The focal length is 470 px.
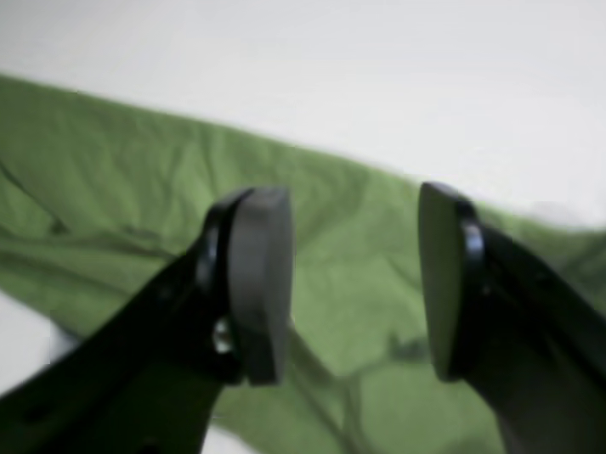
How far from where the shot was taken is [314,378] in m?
0.25

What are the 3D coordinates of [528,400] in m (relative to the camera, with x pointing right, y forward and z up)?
(0.036, 0.070, -0.028)

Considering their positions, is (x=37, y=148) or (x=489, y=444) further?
(x=37, y=148)

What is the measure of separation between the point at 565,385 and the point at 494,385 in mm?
23

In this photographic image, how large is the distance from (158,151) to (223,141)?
0.165ft

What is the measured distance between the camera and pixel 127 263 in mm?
322

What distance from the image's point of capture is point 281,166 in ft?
0.97

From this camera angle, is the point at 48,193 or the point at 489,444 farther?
the point at 48,193

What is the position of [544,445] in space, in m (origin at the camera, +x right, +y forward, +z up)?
(0.037, 0.067, -0.033)

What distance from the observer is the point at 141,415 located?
0.222ft

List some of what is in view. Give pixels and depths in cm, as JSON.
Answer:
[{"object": "T-shirt", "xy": [85, 176], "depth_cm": 35.6}]

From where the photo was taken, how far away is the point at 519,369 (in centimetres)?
7.2

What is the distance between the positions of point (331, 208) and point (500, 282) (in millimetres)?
202

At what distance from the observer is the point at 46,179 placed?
36.9 cm

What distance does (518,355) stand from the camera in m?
0.07

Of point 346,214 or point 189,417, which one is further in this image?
point 346,214

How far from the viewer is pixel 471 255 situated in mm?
82

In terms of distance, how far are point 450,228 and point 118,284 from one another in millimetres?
278
